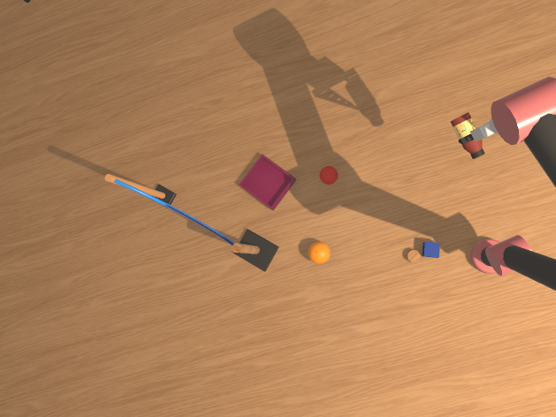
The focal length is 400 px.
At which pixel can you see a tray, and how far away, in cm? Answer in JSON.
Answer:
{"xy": [268, 182], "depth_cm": 141.1}

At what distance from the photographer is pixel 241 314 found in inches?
54.02

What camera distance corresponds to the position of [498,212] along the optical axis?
1.24 m

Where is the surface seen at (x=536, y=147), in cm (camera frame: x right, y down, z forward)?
(40.6, -9.7, 61.6)

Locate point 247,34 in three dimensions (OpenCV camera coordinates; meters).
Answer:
(-0.113, -0.643, 1.508)

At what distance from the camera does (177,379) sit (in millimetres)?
1390

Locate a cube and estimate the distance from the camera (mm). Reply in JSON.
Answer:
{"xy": [430, 249], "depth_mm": 1224}

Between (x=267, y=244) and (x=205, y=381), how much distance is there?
50.2 cm

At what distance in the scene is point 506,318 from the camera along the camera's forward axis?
46.97 inches

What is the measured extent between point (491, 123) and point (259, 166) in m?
0.82

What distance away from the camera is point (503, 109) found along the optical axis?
0.63 m

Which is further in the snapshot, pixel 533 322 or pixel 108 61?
pixel 108 61

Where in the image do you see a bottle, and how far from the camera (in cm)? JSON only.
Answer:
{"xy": [463, 130], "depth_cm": 93.5}

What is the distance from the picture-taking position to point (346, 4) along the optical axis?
143.9 cm

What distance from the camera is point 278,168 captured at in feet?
4.62

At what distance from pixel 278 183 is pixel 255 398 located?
0.71 meters

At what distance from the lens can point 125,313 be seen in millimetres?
1463

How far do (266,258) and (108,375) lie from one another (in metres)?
0.70
